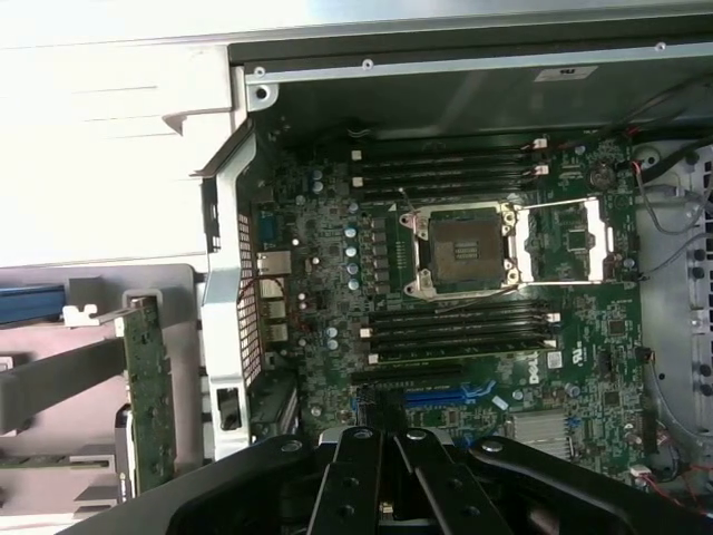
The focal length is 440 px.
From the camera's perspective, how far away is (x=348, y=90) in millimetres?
222

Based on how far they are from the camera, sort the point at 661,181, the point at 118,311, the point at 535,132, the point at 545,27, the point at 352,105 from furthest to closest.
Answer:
the point at 661,181 > the point at 535,132 > the point at 118,311 > the point at 352,105 > the point at 545,27

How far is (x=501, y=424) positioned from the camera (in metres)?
0.36

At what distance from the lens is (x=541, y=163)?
1.107ft

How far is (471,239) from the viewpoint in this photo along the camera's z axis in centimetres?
34.9

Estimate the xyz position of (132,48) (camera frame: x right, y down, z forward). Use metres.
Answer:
(-0.185, -0.186, 0.360)

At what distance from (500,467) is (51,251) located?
400mm

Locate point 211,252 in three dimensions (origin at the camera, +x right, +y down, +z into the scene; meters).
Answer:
(-0.071, -0.010, 0.216)

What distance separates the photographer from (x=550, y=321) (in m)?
0.34

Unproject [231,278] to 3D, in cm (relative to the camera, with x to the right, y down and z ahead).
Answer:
(-6.0, 0.2, 21.1)

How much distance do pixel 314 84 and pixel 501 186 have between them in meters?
0.20

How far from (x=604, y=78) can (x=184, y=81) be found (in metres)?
0.23

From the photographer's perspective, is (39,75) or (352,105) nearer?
(352,105)

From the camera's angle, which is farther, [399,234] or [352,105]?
[399,234]

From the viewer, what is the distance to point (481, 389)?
0.35 metres

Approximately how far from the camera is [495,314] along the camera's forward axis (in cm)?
35.0

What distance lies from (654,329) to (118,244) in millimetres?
455

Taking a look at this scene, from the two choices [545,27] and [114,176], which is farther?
[114,176]

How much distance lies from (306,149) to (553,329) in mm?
241

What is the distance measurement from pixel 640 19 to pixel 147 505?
262 mm

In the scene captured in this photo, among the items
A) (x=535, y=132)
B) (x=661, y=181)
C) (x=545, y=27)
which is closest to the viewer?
(x=545, y=27)

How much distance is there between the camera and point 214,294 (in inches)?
8.06

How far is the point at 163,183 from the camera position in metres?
0.36
